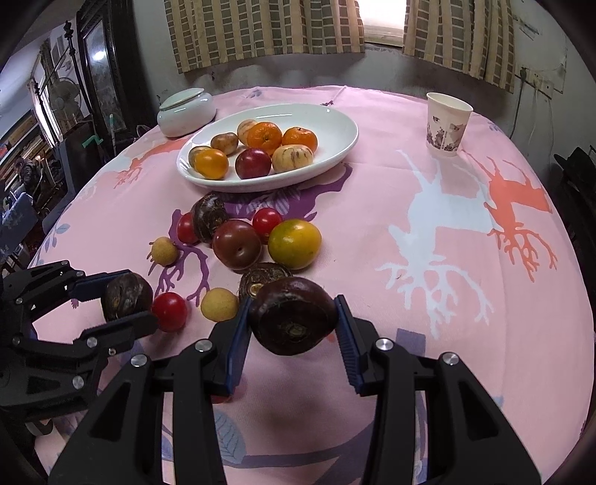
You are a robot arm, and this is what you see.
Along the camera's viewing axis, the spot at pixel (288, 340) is 4.0 in out.
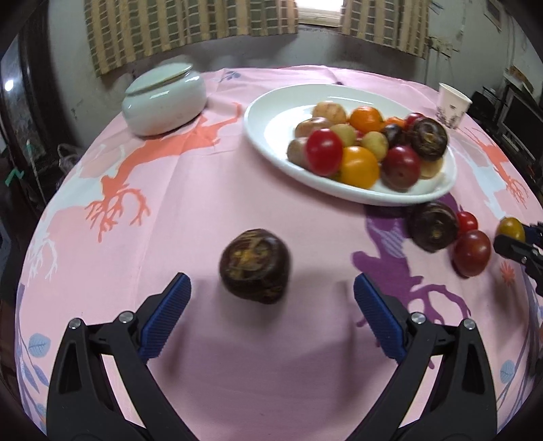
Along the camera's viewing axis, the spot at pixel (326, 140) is 5.0 in out.
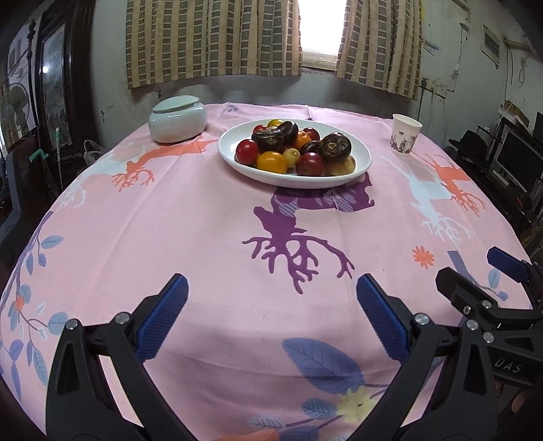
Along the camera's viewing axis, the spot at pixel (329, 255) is 7.8 in out.
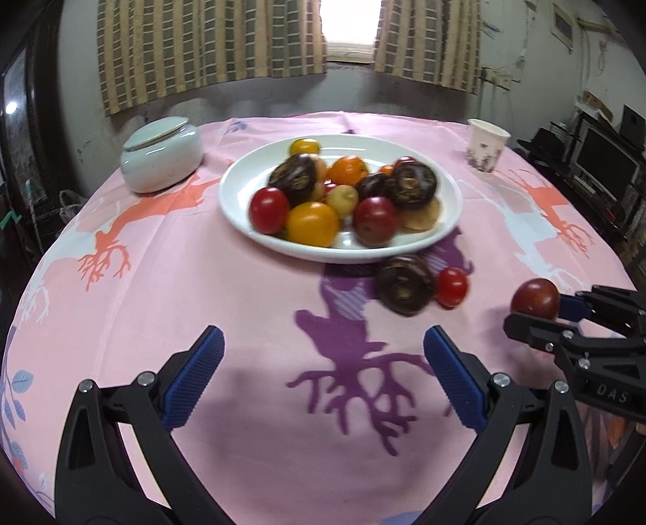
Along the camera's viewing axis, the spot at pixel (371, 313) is 6.6 in out.
